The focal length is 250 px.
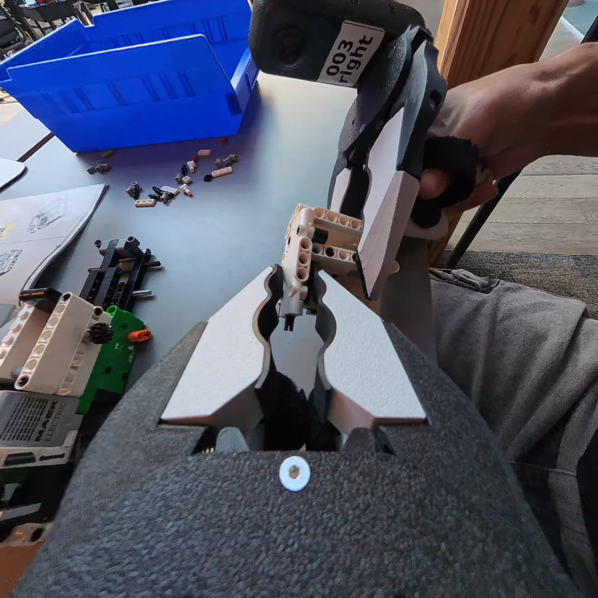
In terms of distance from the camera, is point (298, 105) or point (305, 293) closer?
point (305, 293)

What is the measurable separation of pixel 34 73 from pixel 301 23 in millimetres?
359

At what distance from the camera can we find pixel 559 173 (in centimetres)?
123.0

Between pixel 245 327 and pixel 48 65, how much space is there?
0.42m

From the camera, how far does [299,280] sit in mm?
125

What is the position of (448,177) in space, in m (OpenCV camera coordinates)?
(0.084, -0.068, 0.141)

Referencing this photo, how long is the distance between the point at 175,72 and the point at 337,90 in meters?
0.22

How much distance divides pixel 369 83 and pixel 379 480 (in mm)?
223

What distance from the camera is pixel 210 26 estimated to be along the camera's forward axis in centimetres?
39.1

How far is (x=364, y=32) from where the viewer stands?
0.15 m

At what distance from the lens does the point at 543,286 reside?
0.94m

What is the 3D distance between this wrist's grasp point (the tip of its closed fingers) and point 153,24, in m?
0.53

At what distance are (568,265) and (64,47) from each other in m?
1.53

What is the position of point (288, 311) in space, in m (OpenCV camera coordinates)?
(-0.005, 0.006, 0.124)

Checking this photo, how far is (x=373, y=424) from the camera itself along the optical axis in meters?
0.06

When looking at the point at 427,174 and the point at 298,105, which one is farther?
the point at 298,105

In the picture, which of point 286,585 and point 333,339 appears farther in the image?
point 333,339

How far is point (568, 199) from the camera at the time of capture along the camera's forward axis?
3.739ft

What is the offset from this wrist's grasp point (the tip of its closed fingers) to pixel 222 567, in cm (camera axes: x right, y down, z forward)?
(-1.2, 5.6, -11.4)

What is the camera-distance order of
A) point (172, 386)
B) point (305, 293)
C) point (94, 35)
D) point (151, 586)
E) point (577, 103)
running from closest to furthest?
point (151, 586) → point (172, 386) → point (305, 293) → point (577, 103) → point (94, 35)

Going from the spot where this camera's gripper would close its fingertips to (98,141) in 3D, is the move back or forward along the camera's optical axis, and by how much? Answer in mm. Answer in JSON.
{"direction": "forward", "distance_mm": 213}

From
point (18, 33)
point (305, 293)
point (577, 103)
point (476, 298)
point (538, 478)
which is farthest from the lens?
point (18, 33)

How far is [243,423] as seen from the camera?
6.8 cm

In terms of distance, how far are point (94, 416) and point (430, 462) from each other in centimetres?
20.8

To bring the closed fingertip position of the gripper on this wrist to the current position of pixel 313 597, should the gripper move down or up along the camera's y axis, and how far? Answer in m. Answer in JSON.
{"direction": "down", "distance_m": 0.058}

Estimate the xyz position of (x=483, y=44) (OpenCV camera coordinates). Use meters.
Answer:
(0.358, -0.493, 0.486)

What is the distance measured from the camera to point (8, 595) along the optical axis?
133 mm
